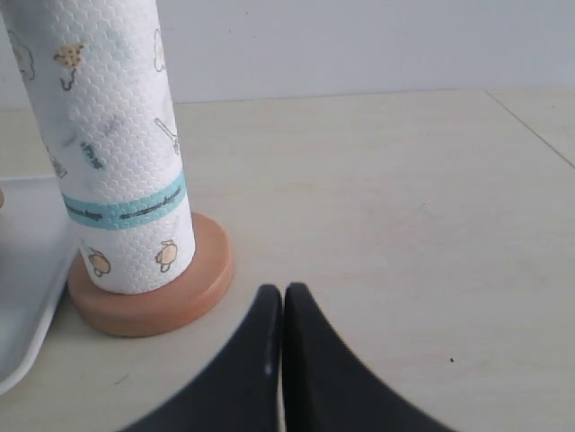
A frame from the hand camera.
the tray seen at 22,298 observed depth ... 348 millimetres
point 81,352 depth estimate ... 310 millimetres
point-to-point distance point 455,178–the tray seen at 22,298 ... 422 millimetres
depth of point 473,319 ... 326 millimetres
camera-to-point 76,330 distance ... 326 millimetres
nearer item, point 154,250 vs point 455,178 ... point 154,250
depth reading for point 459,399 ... 277 millimetres
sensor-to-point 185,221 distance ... 316 millimetres
